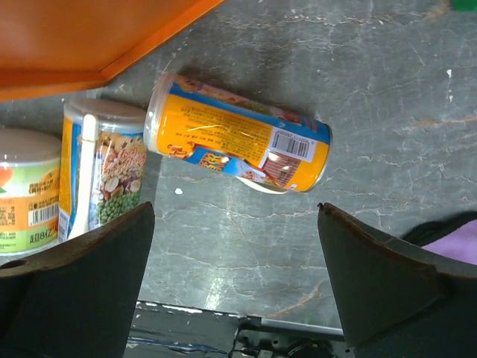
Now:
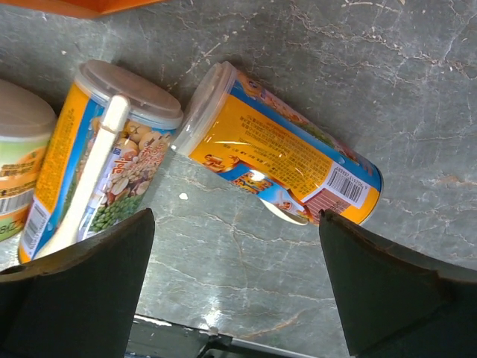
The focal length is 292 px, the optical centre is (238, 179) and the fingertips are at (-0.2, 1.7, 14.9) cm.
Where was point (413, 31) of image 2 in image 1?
[330, 2]
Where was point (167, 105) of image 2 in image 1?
[132, 115]
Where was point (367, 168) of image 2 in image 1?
[310, 127]
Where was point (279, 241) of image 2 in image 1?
[274, 216]
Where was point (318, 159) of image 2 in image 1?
[257, 127]
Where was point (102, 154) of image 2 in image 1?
[89, 160]
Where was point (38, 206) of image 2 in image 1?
[62, 213]
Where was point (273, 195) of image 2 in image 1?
[235, 168]
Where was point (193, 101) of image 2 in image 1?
[148, 107]
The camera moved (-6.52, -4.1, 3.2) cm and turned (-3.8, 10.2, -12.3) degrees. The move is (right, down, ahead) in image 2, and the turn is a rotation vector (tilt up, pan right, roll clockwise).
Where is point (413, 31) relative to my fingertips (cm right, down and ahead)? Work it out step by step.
In image 1: (330, 2)
Lens distortion: small
Corrected for the turn = (330, 2) rotated by (3.8, -10.2, 12.3) degrees = (315, 3)
Shift in x = 315 - 413 = -98 px
Pixels from centre = 315 - 238 = 77 px
Depth = (focal length × move right - pixels from centre × move ahead) / shift = (292 × (-6.52) - 77 × 3.2) / (-98) = (-1903.84 - 246.4) / (-98) = -2150.24 / (-98) = 21.9 cm
Right of the camera ≈ 13.3 cm
Down from the camera ≈ -11.3 cm
Offset = (right, down, depth) - fingertips = (13.3, -11.3, 21.9) - (-0.2, 1.7, 14.9) = (13.5, -13.0, 7.0) cm
Between the fingers? no
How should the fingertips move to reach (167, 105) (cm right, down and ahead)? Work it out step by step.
In image 1: (132, 115)
Lens distortion: small
Corrected for the turn = (132, 115) rotated by (3.8, -10.2, 12.3) degrees = (87, 59)
Shift in x = 87 - 167 = -80 px
Pixels from centre = 87 - 238 = -151 px
Depth = (focal length × move right - pixels from centre × move ahead) / shift = (292 × (-6.52) - (-151) × 3.2) / (-80) = (-1903.84 - (-483.2)) / (-80) = -1420.64 / (-80) = 17.8 cm
Right of the camera = (x - centre x) × depth / focal length = (167 - 238) × 17.8 / 292 = -4.3 cm
Down from the camera = (y - centre y) × depth / focal length = (105 - 179) × 17.8 / 292 = -4.5 cm
Offset = (right, down, depth) - fingertips = (-4.3, -4.5, 17.8) - (-0.2, 1.7, 14.9) = (-4.1, -6.2, 2.9) cm
Between the fingers? no
